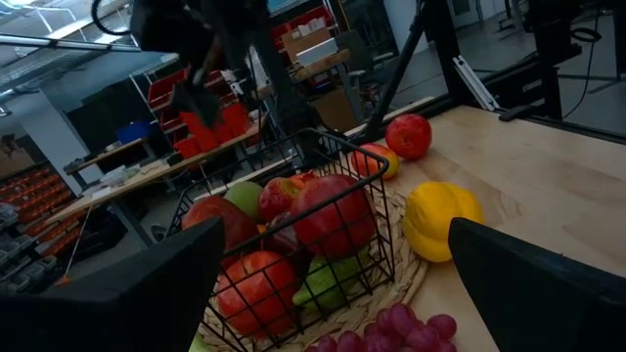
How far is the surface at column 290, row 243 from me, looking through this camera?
about 31.9cm
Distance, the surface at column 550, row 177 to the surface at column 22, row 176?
about 524.1cm
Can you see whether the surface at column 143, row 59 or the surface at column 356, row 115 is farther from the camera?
the surface at column 143, row 59
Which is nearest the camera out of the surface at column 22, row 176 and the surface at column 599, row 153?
the surface at column 599, row 153
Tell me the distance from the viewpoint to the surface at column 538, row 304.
about 7.2cm
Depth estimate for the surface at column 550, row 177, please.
about 37.9cm
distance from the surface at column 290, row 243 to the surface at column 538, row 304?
about 26.1cm
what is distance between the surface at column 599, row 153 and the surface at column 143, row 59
about 530.7cm
